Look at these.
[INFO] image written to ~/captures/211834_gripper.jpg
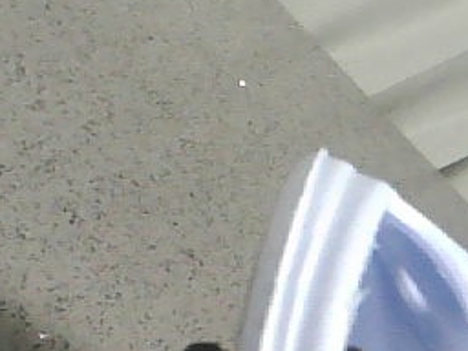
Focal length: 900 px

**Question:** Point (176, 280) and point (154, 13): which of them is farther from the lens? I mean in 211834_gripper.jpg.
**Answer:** point (154, 13)

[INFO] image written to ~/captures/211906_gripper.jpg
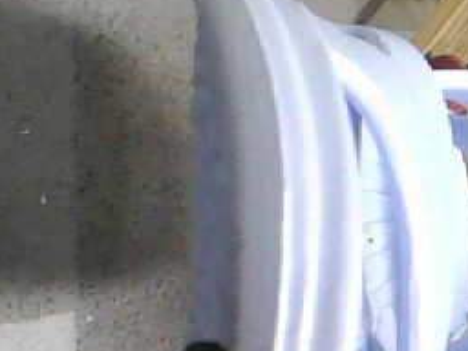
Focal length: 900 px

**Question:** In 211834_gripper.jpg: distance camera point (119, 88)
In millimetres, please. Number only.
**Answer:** 435

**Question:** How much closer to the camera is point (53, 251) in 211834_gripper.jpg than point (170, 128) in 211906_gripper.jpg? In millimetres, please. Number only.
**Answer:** 91

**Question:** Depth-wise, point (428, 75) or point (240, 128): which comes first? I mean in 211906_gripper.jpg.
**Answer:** point (240, 128)

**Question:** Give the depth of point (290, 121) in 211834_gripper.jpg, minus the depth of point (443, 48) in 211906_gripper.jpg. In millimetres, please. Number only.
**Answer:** -298

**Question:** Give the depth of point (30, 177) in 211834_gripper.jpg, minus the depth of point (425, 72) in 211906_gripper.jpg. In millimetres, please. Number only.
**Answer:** 197

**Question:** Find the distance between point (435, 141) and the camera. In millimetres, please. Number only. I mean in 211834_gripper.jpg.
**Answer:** 761

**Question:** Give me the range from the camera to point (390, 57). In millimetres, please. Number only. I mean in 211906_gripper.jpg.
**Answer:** 155

